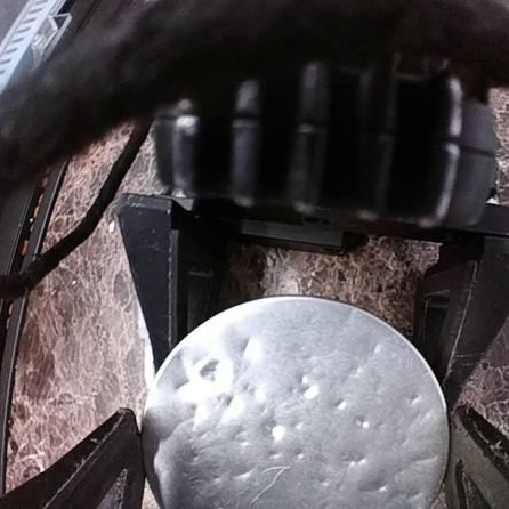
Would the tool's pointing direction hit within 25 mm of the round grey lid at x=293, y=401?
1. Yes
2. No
1.
